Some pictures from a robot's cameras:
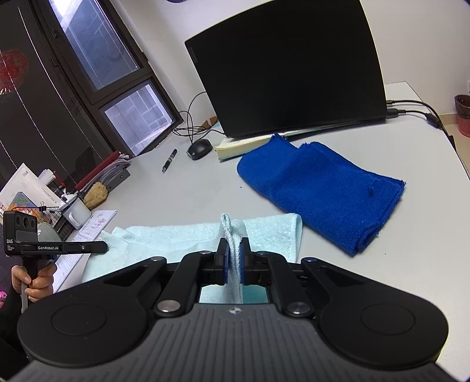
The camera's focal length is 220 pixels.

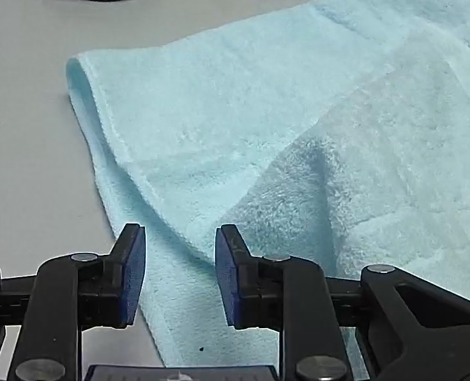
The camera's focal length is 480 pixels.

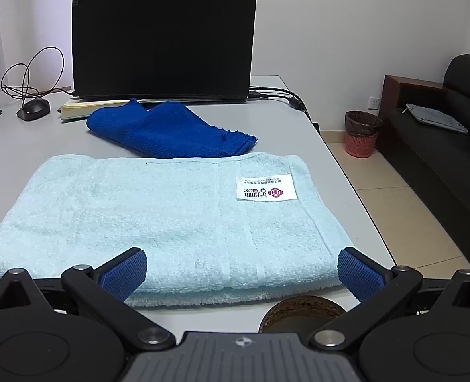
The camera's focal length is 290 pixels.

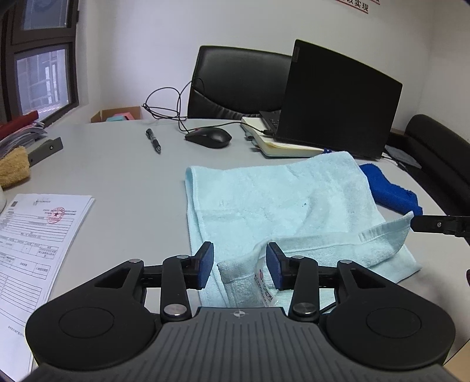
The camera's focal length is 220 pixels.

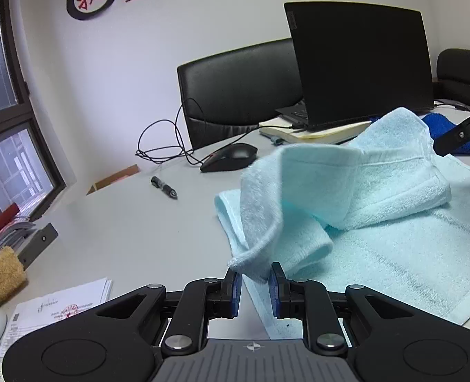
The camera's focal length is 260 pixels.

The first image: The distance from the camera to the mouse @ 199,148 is 21 in.
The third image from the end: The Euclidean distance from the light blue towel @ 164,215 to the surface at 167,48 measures 13 in.
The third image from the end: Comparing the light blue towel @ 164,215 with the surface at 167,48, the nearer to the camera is the light blue towel @ 164,215.
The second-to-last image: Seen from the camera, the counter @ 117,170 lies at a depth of 14 in.
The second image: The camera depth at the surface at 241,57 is 11 in.
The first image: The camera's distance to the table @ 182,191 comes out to 17 in.
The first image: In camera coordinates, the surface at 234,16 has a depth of 11 in.
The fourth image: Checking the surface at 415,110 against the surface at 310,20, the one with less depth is the surface at 310,20.
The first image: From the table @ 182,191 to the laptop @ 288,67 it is 12 in.
